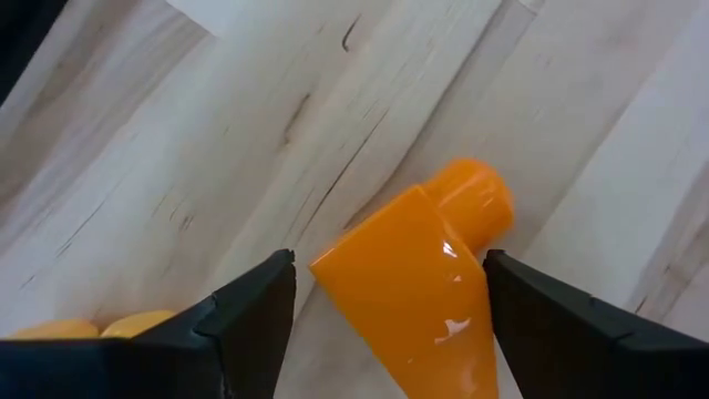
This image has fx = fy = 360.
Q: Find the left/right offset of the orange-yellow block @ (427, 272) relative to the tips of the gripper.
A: 9 mm right
